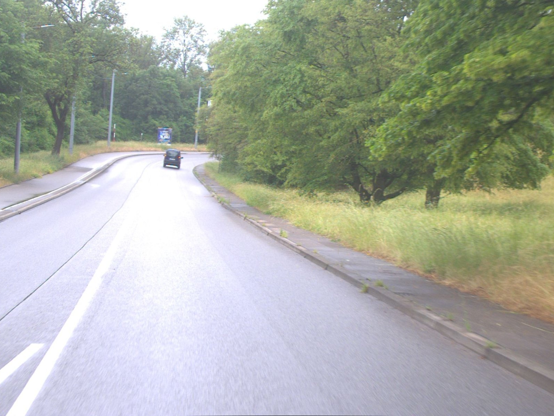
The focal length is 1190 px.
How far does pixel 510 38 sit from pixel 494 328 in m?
4.82

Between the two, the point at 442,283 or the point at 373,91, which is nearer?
the point at 442,283

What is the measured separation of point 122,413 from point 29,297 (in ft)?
24.5

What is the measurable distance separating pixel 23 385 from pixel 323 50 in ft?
127

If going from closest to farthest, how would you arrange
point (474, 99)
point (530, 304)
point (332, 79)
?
point (530, 304)
point (474, 99)
point (332, 79)

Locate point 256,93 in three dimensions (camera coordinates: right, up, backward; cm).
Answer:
(-89, 496, -5159)

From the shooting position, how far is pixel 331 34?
4610cm

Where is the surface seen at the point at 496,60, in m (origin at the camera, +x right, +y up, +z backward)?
(2.59, 1.72, -13.97)

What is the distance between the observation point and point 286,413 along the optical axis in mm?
8008

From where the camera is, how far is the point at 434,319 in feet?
42.0

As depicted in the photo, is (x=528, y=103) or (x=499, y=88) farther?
(x=528, y=103)

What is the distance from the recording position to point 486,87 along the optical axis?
15.0m

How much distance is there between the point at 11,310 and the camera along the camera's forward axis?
13678mm

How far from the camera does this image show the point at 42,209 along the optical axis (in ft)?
136

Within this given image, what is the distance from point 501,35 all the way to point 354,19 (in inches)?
1206

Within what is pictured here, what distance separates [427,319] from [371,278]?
4425 millimetres

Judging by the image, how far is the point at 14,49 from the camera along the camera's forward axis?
60.2 meters

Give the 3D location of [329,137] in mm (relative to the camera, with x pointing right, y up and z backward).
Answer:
(2356, 3171, -53451)

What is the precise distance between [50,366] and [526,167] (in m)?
36.3

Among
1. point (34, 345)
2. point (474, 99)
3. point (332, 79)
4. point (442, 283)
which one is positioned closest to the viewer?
point (34, 345)

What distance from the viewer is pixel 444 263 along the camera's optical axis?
1846 cm

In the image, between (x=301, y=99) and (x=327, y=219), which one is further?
(x=301, y=99)

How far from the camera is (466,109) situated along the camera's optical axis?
16141 millimetres
